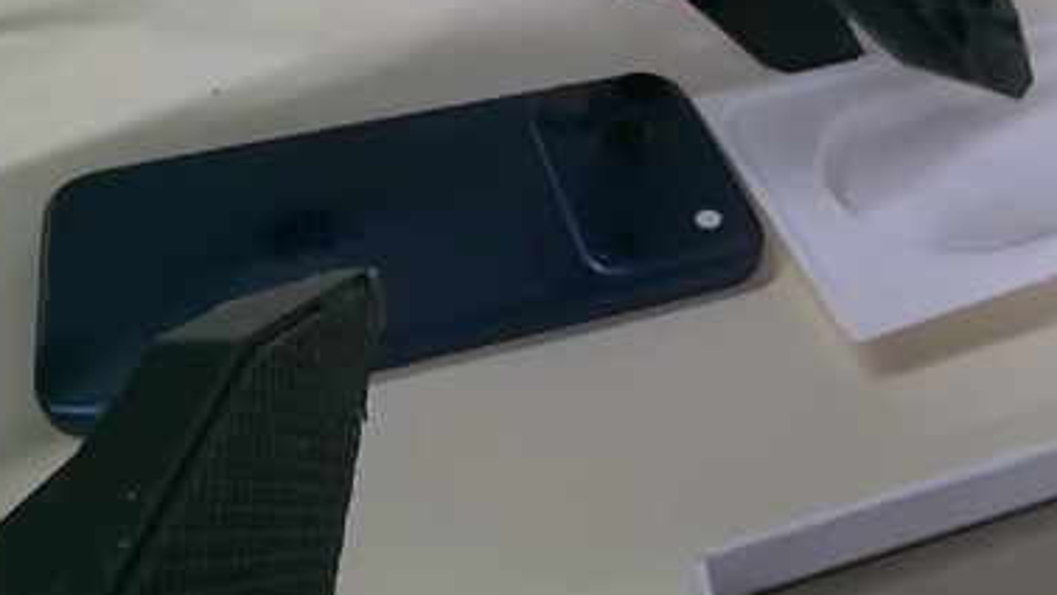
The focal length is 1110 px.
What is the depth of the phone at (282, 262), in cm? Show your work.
Real size ≈ 15.9 cm
Edge pixels: (39, 312), (731, 171)
Size in pixels = sqrt((731 - 39)^2 + (312 - 171)^2) = 706 px
Depth = focal length * real size / size in pixels = 1110 * 15.9 / 706 = 25.0 cm
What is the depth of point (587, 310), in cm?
24.5
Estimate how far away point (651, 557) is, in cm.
20.3
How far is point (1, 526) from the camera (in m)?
0.062
